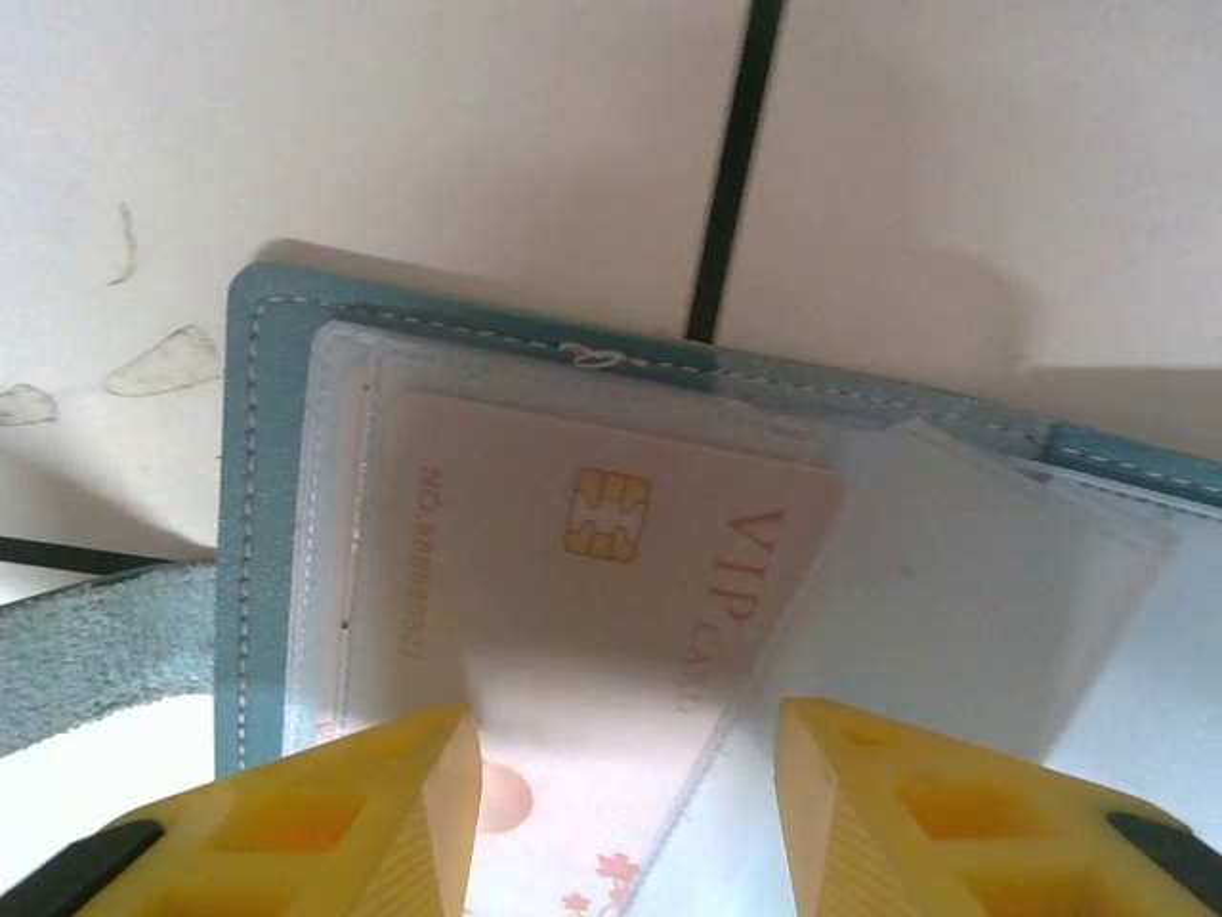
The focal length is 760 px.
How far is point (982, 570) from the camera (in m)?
0.091
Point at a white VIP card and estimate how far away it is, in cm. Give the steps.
Location: (583, 581)
Edges: (342, 634), (725, 706)
Size in the image = √((725 − 342)² + (706 − 634)²) = 390 px
True size ≈ 5.0 cm
Distance = focal length × true size ÷ size in the image = 760 × 5.0 ÷ 390 = 9.7 cm
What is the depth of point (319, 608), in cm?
9.8
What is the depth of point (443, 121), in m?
0.084
